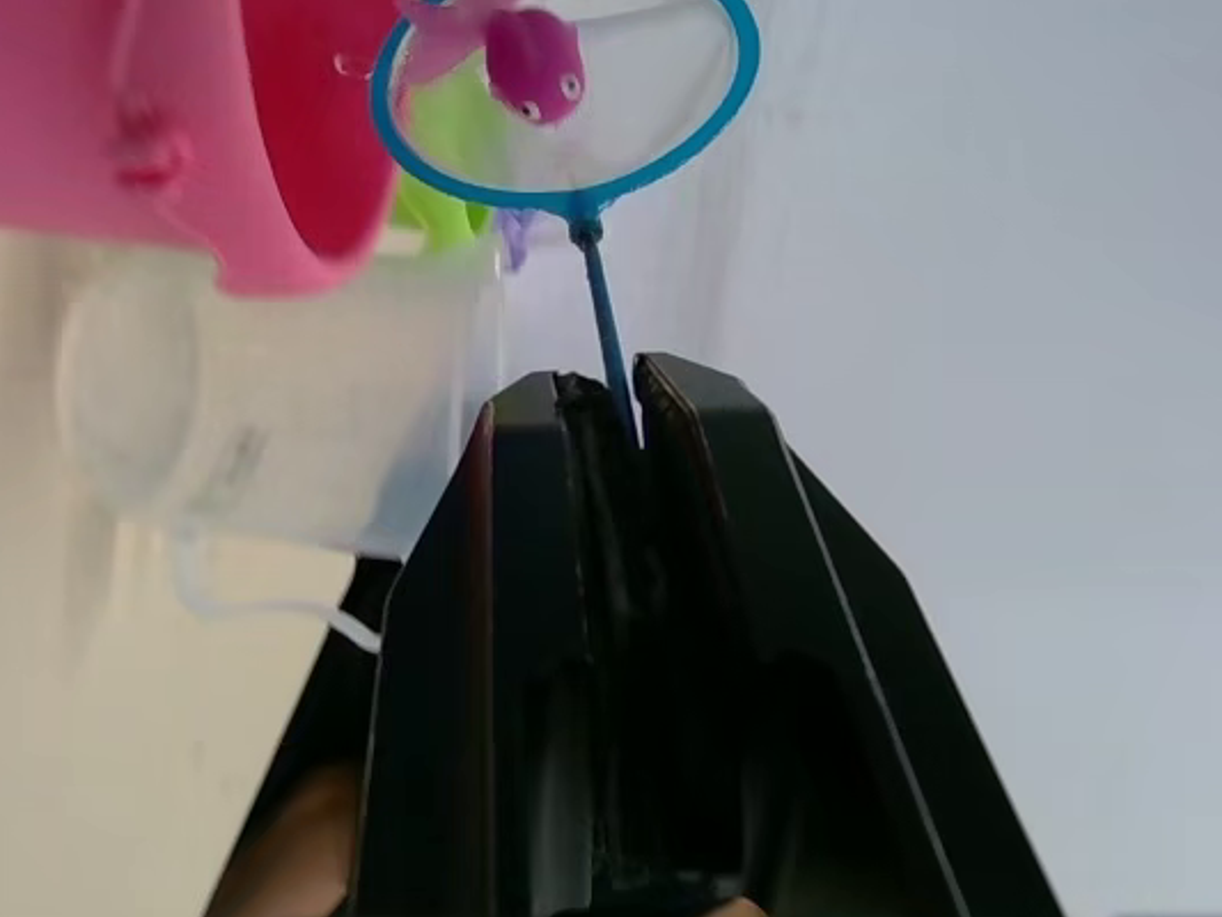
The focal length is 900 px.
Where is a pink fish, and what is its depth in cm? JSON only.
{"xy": [535, 63], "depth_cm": 15.5}
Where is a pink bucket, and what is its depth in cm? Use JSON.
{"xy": [92, 51], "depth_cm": 11.9}
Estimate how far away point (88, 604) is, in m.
0.250
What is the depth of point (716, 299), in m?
0.800
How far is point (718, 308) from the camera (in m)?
0.803
